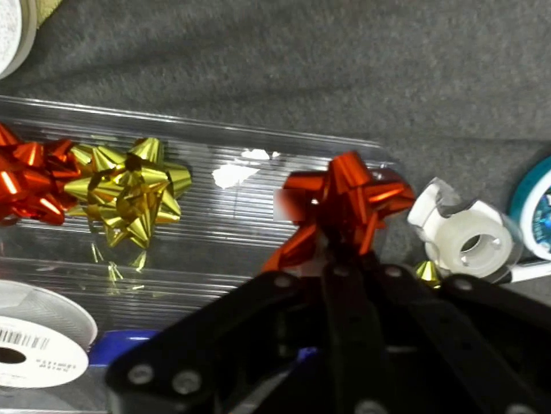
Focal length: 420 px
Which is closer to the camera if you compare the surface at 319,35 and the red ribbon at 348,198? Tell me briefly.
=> That's the red ribbon at 348,198.
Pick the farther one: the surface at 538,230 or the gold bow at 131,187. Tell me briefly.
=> I think the surface at 538,230.
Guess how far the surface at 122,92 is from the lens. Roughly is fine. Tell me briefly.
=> Close to 9 inches.
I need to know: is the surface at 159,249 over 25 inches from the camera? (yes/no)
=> no
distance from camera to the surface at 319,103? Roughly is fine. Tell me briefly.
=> That's 10 inches.
